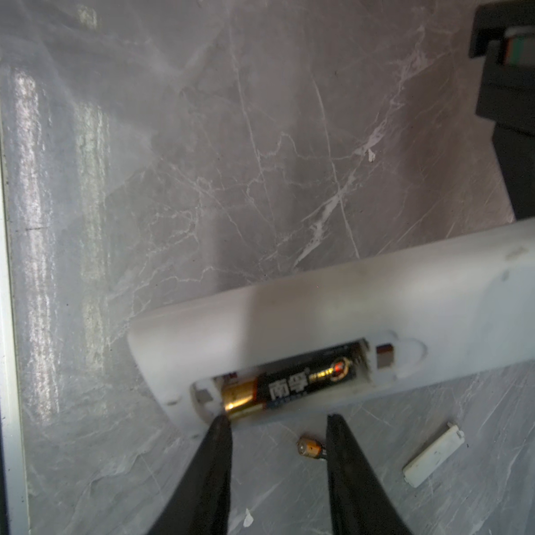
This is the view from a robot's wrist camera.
To move the white remote control toward the middle of the image, do I slide it left or right?
Answer: Left.
For someone facing the lens head-on, which arm, right or left, could reach the white remote control without crossing their body?
Answer: Left.
A puck slides from the white battery cover near (434, 455) horizontally toward the left border of the image. Will it go over the image's central vertical line?
Answer: Yes.
